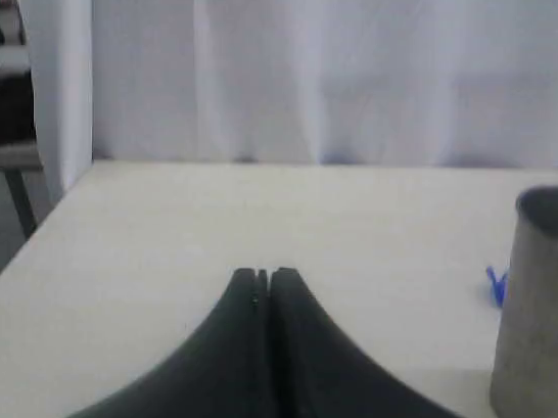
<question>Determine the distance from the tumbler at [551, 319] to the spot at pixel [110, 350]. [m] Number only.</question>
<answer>0.309</answer>
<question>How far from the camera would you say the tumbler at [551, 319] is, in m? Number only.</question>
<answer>0.289</answer>
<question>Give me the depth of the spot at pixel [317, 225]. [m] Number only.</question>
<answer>0.567</answer>
